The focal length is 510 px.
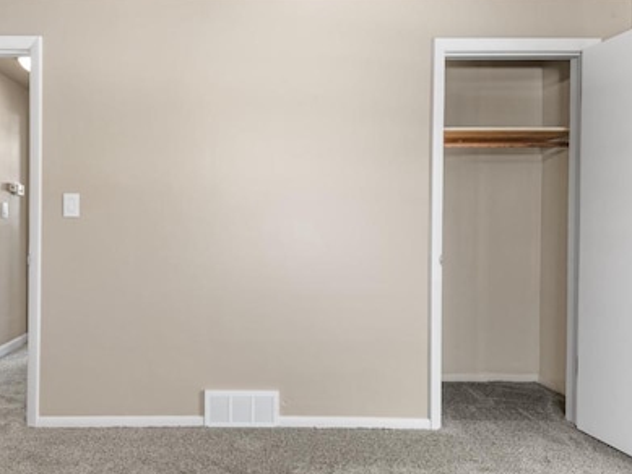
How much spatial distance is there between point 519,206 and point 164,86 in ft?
8.67

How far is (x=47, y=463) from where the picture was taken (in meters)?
2.23

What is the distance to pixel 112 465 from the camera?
2254 millimetres

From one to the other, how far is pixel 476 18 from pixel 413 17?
352 millimetres

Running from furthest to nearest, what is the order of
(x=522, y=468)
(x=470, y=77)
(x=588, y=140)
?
(x=470, y=77) → (x=588, y=140) → (x=522, y=468)

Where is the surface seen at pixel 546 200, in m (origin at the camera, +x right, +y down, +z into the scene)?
(1.60, -0.26, 3.90)

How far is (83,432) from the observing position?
102 inches

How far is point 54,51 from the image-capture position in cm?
265

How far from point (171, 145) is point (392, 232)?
4.32 feet

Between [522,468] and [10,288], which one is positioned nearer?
[522,468]

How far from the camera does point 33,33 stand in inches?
104

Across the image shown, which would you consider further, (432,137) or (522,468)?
(432,137)

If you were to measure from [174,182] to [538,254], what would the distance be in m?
2.68

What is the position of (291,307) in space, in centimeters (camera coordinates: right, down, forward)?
(-15, 39, 287)

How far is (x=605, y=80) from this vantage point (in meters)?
2.84

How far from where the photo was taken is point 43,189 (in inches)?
105

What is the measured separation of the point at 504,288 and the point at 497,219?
49 cm

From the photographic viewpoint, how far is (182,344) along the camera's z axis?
278 centimetres

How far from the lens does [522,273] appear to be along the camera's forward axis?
13.0ft

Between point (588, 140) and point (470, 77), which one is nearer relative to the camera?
point (588, 140)

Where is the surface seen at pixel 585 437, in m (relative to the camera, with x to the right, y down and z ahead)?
(1.39, 1.05, 2.92)

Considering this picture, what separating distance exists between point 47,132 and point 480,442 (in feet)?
9.23

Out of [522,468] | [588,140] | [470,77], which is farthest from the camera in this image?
[470,77]
